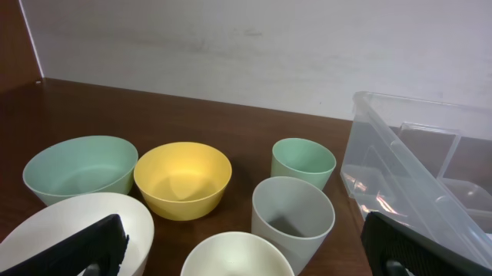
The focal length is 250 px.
### which way from the jaws is the container located at (416, 172) in the image, right or left?
1. left
2. right
2

### If the robot picked up the bowl located at (183, 171) and carried it to the container located at (416, 172), would that object end up farther from the camera or closer to it than where it started?
1. closer
2. farther
1

### In this image, would the container located at (416, 172) be right or left of the bowl located at (183, 171)?
1. right
2. left
1

